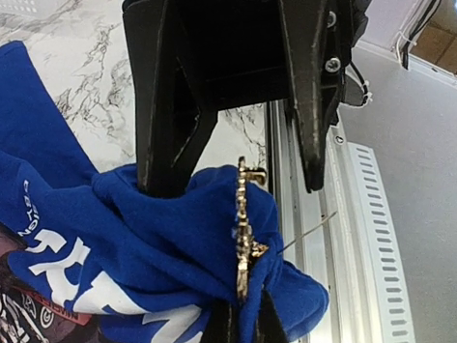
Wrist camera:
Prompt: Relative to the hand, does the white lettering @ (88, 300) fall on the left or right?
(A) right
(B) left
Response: (B) left

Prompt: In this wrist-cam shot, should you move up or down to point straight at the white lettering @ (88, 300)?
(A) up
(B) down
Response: (B) down

